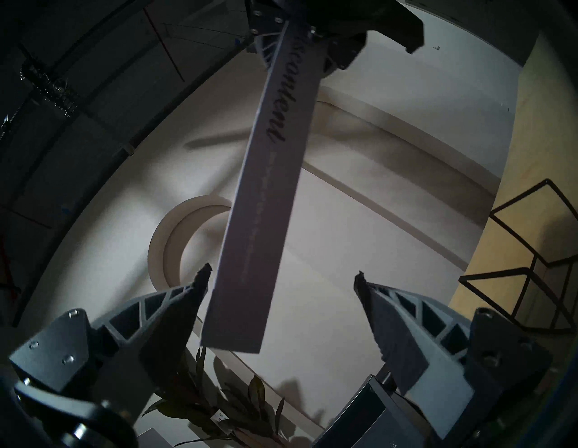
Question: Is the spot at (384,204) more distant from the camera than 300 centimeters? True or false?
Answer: false

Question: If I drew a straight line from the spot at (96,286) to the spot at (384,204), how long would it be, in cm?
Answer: Roughly 226.5 centimeters.

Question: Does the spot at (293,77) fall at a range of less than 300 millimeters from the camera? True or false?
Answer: true

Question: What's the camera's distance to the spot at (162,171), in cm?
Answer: Maybe 171.5 centimeters.

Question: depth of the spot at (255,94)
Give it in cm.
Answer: It's about 185.6 centimeters away.

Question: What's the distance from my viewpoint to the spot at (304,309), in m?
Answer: Close to 1.422 meters.

